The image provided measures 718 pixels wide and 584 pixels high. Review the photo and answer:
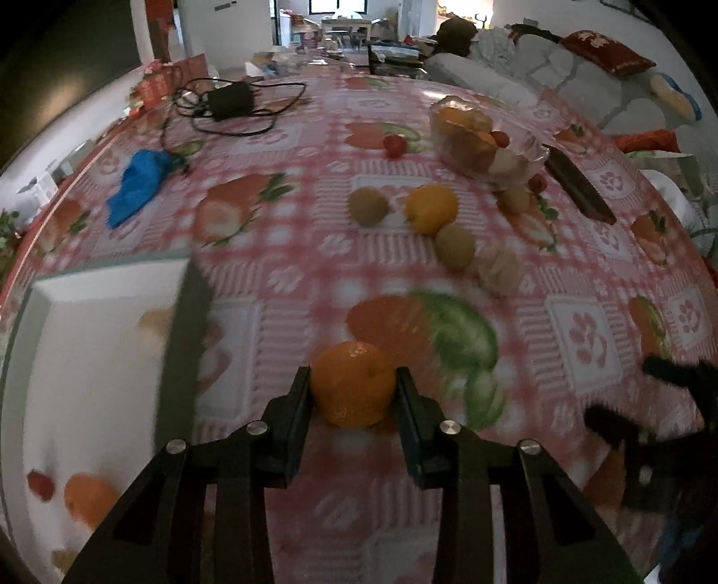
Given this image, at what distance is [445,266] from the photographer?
0.16 m

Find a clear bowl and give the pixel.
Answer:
(487, 139)

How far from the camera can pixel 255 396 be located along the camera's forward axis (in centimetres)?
12.1

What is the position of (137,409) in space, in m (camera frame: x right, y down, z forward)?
(-0.116, 0.056, 0.108)

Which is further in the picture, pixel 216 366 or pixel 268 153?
pixel 268 153

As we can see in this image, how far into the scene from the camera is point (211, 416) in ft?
0.38

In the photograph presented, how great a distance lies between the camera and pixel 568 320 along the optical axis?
5.73 inches

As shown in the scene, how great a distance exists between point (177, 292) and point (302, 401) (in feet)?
0.25

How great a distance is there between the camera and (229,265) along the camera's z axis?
16.0 centimetres

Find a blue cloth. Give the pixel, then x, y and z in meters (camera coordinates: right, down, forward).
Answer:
(137, 184), at (-0.220, -0.125, 0.197)

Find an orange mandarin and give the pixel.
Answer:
(352, 382)

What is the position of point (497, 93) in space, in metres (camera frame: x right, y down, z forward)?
(0.775, -1.135, 0.987)

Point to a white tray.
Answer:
[89,341]

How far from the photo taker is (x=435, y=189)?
0.16m

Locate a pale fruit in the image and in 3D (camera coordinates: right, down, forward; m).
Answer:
[498, 269], at (0.097, -0.025, 0.164)

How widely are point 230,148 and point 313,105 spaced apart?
0.15m

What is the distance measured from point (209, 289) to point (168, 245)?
7.0 centimetres

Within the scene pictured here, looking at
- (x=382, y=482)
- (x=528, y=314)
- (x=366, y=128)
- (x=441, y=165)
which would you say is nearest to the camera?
(x=382, y=482)

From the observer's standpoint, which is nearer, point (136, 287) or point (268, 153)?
point (136, 287)

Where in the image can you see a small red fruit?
(40, 485)

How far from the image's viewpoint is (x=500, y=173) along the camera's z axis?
0.20 metres

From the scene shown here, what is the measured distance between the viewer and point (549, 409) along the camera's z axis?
0.383 feet

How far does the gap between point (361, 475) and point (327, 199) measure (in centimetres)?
17.7
